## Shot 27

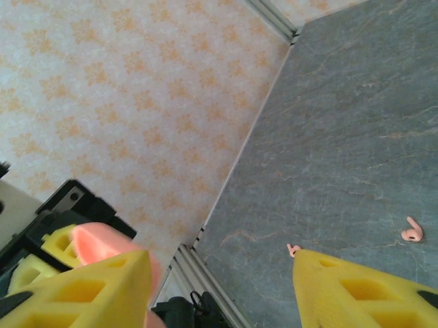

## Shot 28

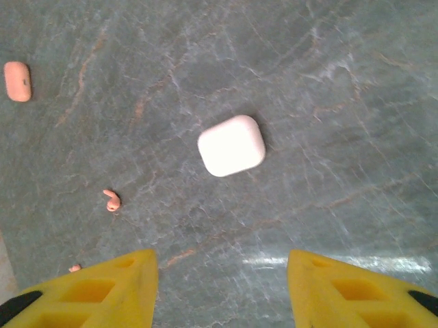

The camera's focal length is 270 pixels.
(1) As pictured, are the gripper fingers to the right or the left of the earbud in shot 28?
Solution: Right
